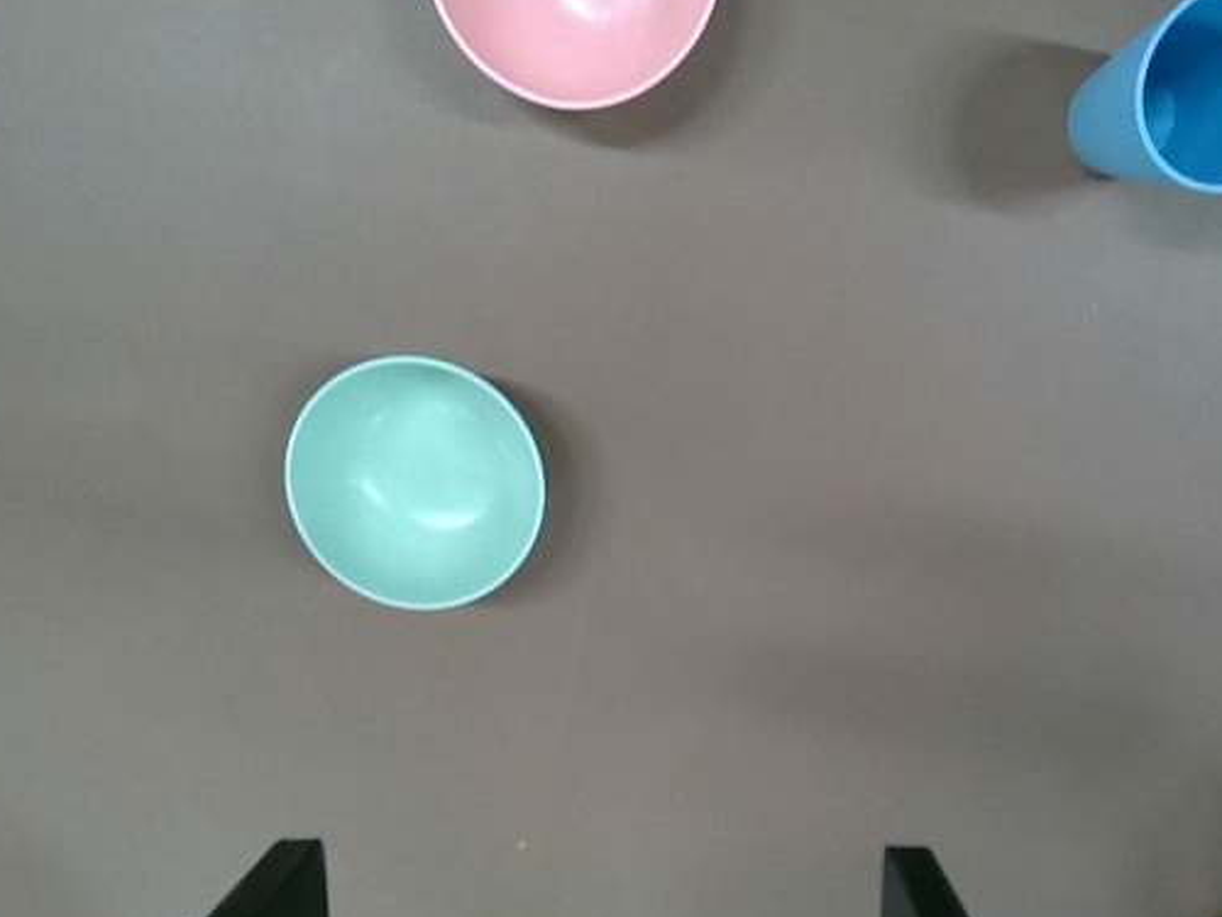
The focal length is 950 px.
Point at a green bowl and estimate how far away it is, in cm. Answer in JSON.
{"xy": [411, 463], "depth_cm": 53.5}
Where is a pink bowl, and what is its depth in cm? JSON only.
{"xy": [575, 18], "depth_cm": 46.5}
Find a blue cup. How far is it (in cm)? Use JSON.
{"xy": [1215, 101], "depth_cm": 45.2}
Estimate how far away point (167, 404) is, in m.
0.531
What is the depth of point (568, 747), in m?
0.588
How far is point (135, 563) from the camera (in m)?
0.556
